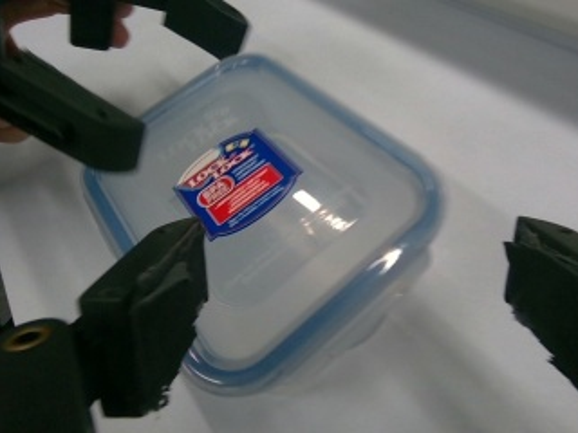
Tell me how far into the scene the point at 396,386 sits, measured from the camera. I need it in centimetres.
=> 13.5 centimetres
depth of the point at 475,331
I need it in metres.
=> 0.136 metres
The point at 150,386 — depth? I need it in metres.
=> 0.072 metres
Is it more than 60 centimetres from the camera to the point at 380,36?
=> nope
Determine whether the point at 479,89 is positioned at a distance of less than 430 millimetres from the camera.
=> yep
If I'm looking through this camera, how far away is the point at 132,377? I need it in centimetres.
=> 6.9 centimetres
